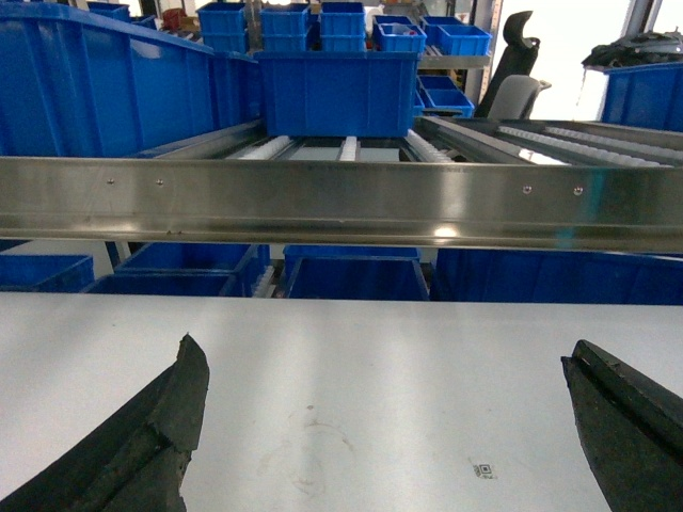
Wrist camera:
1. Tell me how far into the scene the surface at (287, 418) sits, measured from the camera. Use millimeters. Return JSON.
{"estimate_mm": 395}
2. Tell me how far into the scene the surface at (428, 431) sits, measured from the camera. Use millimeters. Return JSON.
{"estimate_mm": 385}
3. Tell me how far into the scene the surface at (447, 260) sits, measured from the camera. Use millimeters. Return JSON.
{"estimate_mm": 1022}
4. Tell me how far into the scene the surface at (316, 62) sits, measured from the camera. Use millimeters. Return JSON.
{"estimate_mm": 887}
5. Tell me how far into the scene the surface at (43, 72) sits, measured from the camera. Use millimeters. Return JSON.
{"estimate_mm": 454}
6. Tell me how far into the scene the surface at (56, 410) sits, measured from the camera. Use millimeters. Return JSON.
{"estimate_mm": 404}
